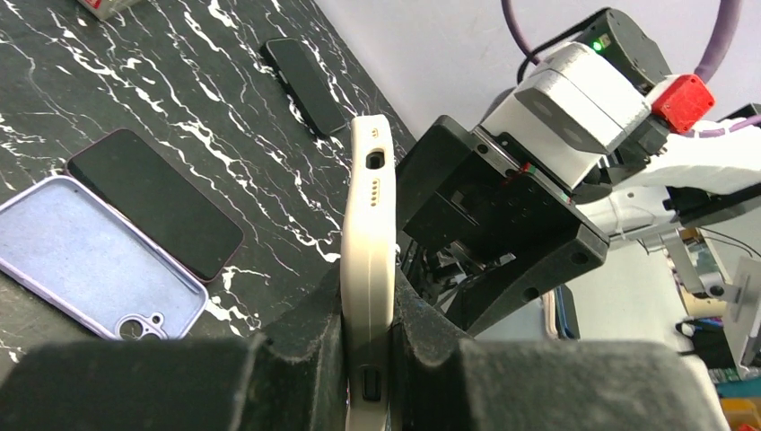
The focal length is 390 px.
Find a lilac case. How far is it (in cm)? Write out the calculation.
Pixel: (77, 255)
Endpoints: (64, 312), (127, 221)
Size in pixels = √((127 - 64)² + (312 - 221)²) = 111 px
Real size ≈ 7.9 cm
Distance from the camera = focal length · real size / size in pixels = 390 · 7.9 / 111 = 27.8 cm
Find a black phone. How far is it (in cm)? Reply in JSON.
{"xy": [118, 166], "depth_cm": 32.0}
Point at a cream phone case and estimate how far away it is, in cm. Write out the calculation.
Pixel: (368, 242)
Endpoints: (340, 271), (393, 274)
Size in pixels = √((393 - 340)² + (274 - 271)²) = 53 px
Real size ≈ 1.2 cm
Distance from the camera = focal length · real size / size in pixels = 390 · 1.2 / 53 = 8.8 cm
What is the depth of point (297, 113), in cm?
52.9
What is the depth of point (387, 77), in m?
0.740
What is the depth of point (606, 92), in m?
0.150
